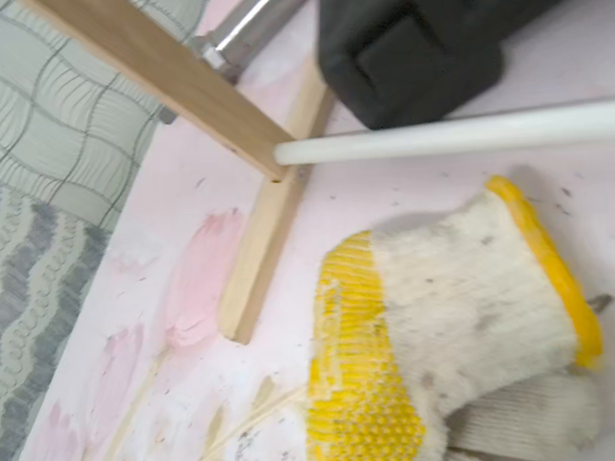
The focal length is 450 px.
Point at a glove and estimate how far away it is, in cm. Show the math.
Location: (451, 309)
Opposite edges: (307, 433), (594, 316)
Apparent size = √((594 - 307)² + (433 - 316)²) = 310 px
Real size ≈ 11.3 cm
Depth = focal length · real size / apparent size = 450 · 11.3 / 310 = 16.4 cm
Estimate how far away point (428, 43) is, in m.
0.186
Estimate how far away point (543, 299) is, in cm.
15.0
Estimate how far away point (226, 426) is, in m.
0.265
